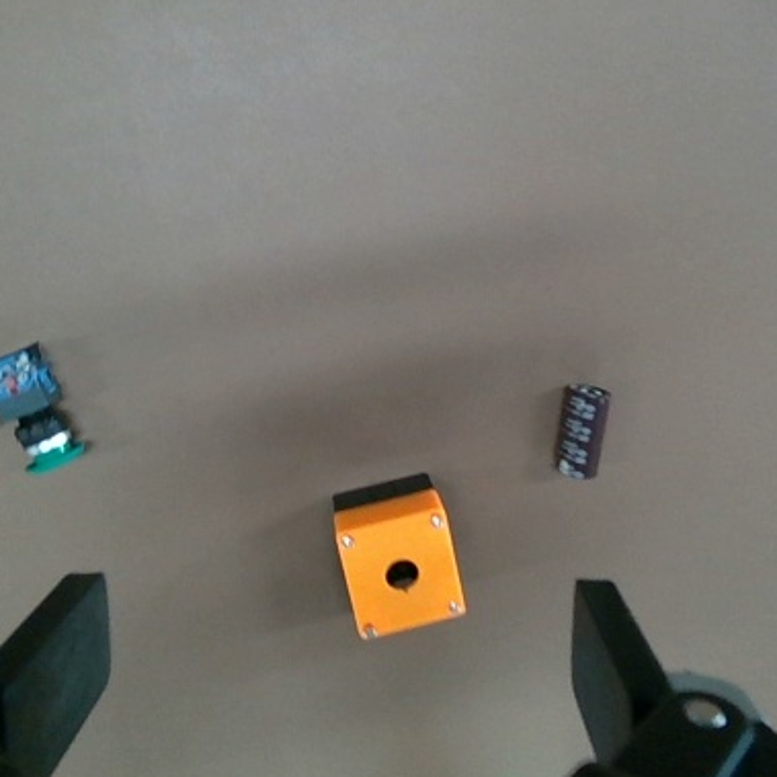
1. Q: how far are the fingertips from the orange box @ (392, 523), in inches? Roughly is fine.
roughly 14in
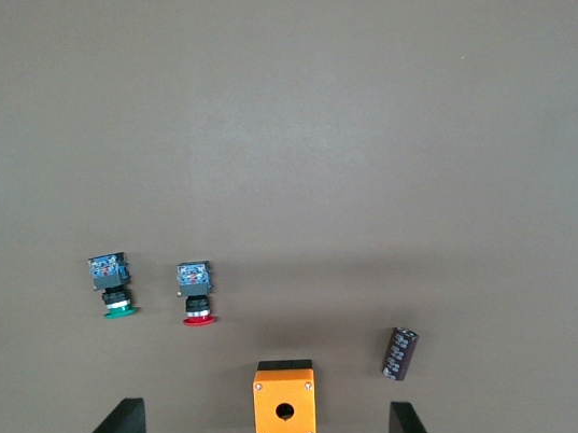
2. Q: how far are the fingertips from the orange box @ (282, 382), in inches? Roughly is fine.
roughly 13in
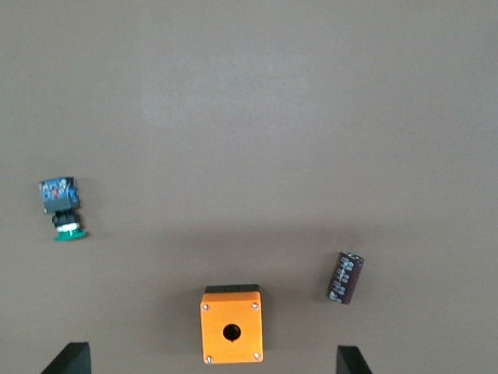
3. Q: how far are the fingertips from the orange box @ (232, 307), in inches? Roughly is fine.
roughly 14in
